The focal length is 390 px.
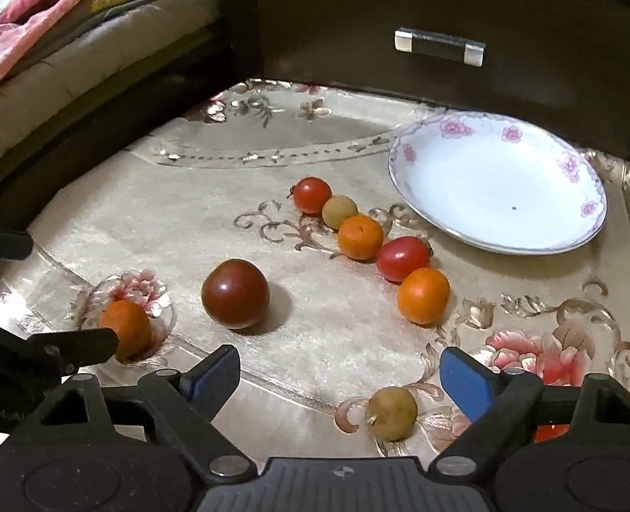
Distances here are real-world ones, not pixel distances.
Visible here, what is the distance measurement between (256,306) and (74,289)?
160 millimetres

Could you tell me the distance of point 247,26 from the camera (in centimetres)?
41.2

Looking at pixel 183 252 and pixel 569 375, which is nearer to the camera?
pixel 569 375

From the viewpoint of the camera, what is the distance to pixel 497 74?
31.8 centimetres

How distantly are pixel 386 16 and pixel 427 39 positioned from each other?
0.053m

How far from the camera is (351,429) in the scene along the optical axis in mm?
187

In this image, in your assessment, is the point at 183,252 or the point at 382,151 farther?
the point at 382,151

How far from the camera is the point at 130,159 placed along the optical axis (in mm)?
355

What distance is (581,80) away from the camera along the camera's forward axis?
0.273 meters

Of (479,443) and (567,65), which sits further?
(567,65)

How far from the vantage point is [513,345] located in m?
0.206

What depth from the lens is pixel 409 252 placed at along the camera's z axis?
23.4 centimetres

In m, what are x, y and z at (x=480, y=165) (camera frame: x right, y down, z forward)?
(0.144, -0.080, 0.310)

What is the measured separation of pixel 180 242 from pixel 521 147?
0.309m

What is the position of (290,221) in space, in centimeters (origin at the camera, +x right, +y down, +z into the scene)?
(-1.9, -2.6, 29.5)

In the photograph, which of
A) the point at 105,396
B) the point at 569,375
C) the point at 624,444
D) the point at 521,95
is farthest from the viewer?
the point at 521,95

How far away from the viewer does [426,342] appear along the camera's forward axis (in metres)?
0.217

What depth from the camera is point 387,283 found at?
25.0 cm

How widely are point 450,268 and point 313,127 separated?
21.5cm

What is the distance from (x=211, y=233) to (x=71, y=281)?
0.124m

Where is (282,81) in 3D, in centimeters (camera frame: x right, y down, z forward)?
(-4.4, -21.8, 44.9)

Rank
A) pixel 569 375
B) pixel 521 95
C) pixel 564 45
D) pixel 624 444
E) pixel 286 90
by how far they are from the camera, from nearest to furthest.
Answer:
pixel 624 444 → pixel 569 375 → pixel 564 45 → pixel 521 95 → pixel 286 90

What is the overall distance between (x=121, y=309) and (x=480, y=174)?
29.4 cm
